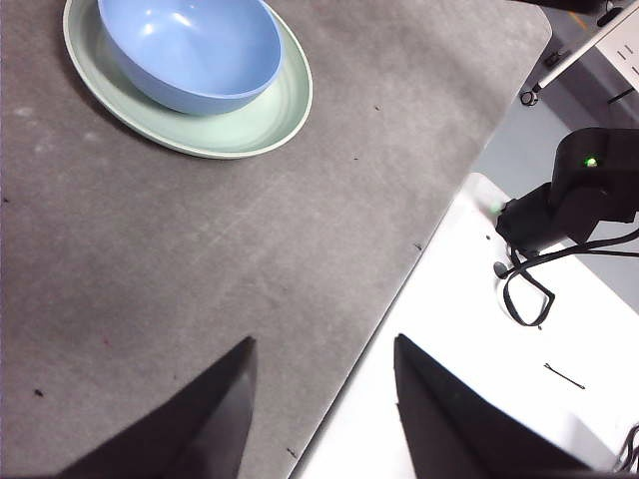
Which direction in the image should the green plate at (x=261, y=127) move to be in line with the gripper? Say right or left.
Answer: right
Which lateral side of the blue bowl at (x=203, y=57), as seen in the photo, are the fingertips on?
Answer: right
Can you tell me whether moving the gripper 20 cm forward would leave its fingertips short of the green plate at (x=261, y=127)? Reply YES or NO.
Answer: YES
